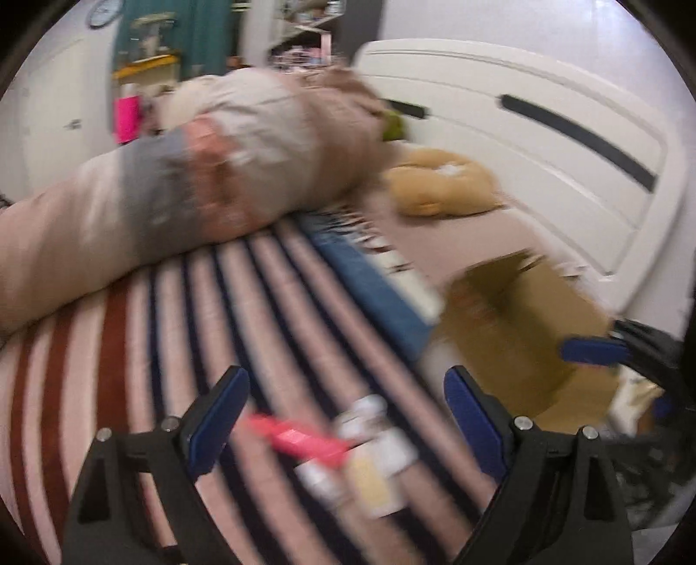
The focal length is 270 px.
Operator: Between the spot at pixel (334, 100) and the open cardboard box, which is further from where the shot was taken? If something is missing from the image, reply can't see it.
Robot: The more distant is the spot at pixel (334, 100).
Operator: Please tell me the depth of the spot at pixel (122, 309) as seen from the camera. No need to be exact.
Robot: Somewhere near 360 millimeters.
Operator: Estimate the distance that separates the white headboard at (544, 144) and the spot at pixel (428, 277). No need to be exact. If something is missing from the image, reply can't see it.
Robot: Approximately 555 millimeters.
